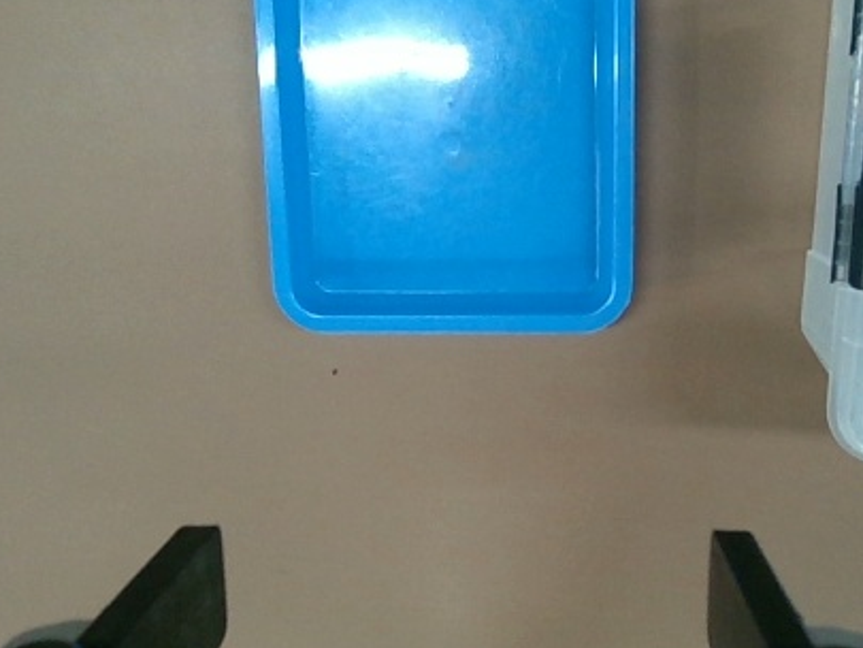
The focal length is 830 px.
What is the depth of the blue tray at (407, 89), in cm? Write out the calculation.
Actual span ≈ 26.0 cm
Edges: (261, 89), (631, 89)
Apparent span = 631 − 261 = 370 px
Depth = focal length × actual span ÷ apparent span = 830 × 26.0 ÷ 370 = 58.3 cm
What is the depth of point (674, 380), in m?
0.634
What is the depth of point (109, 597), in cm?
69.5
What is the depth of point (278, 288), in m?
0.612
